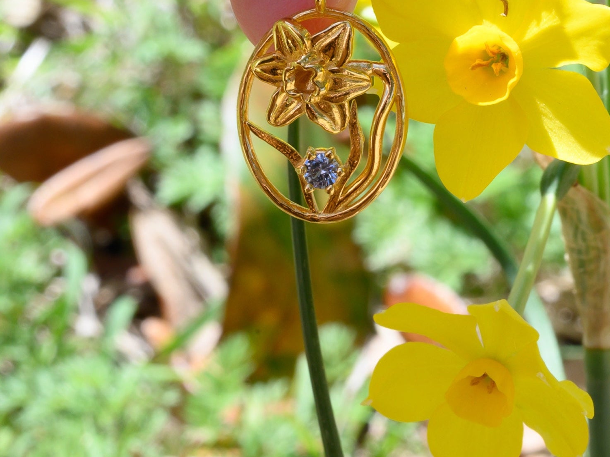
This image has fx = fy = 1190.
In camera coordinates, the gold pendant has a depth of 136 mm.
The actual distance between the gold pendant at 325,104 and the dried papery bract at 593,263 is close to 35 mm.
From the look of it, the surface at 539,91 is 123 mm from the camera.
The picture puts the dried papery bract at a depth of 130 mm.
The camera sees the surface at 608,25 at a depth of 116 mm.
